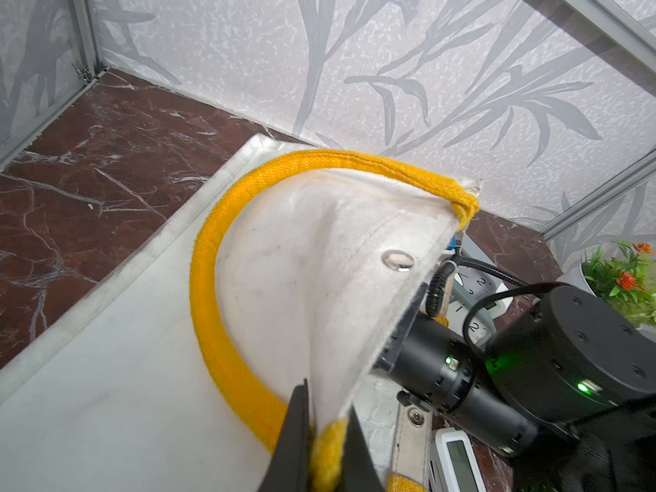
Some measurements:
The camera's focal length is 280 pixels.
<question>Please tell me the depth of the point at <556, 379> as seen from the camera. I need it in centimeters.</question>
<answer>14.4</answer>
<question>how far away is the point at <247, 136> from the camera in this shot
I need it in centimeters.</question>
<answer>52.3</answer>
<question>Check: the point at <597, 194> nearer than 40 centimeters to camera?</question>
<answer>No.</answer>
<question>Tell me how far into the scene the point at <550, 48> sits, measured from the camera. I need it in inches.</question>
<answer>20.2</answer>
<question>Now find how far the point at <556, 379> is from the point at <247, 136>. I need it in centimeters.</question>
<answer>53.4</answer>
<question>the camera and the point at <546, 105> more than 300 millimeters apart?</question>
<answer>Yes.</answer>
